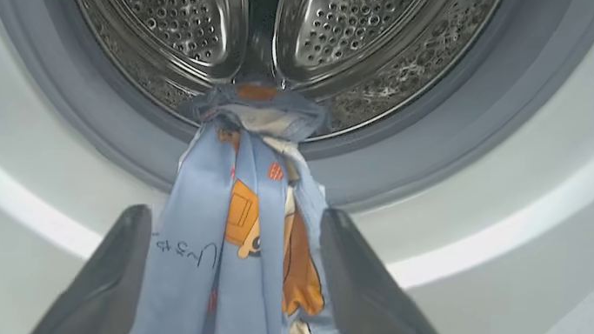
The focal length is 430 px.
Let me know whether point (413, 217) is farther from the camera than 540 millimetres. (Y/N)

N.

What's the camera's distance to point (425, 118)? [mm]

It's 333 millimetres away.

What's the z-distance of the clothes @ (222, 287) from the camera? [mm]

Somewhere near 294 millimetres.

What is the direct line distance between the clothes @ (222, 287) and point (413, 217)? [mm]

Straight line: 156 millimetres.

Judging from the image, how far is point (473, 151) from point (304, 245)? [mm]

It comes to 132 millimetres.

Tell me if point (473, 151) is beyond 400 millimetres from the camera. (Y/N)

N.

